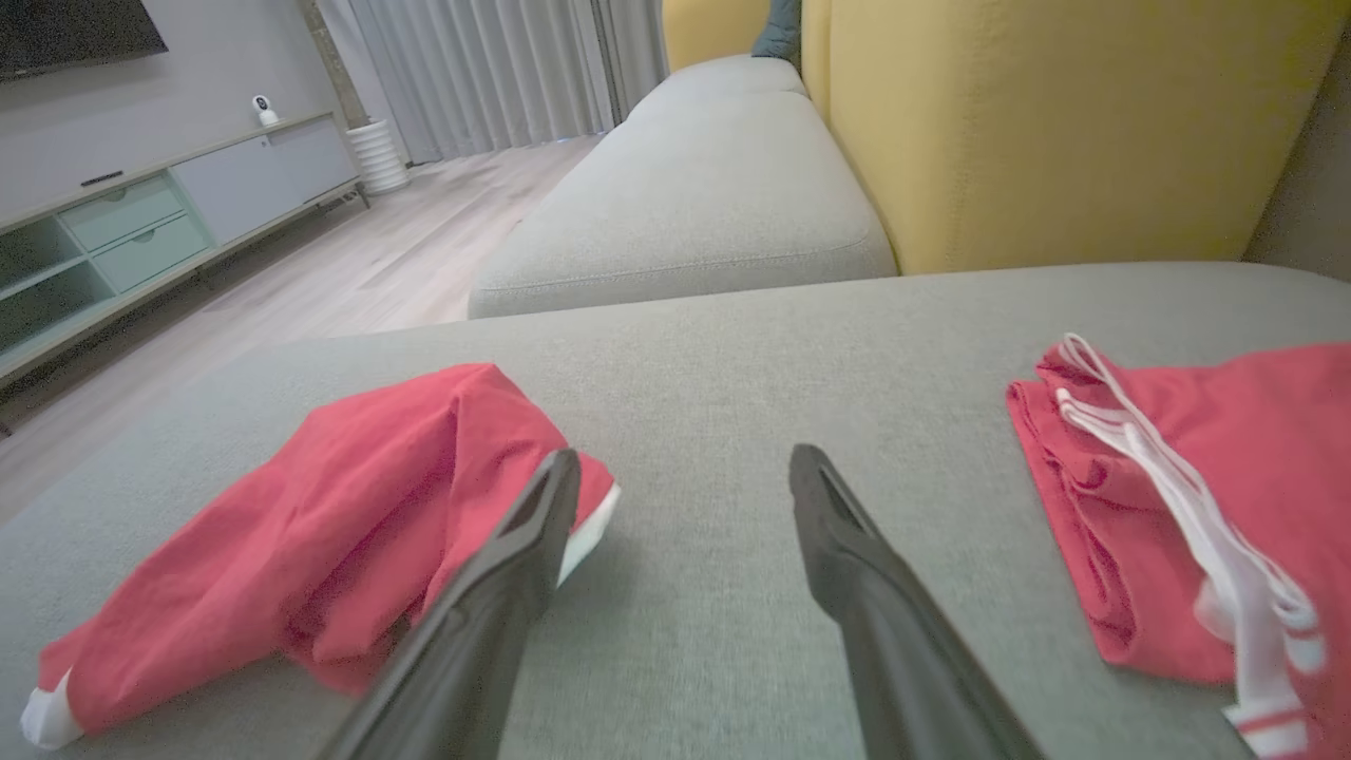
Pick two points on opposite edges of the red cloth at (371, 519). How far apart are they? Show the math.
Actual span: about 19.3 cm
Opposite edges: (169, 698), (519, 390)
Span in pixels = sqrt((519 - 169)^2 + (698 - 390)^2) = 466 px
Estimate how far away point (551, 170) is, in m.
2.792
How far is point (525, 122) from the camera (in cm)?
354.3
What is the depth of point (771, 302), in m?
0.420
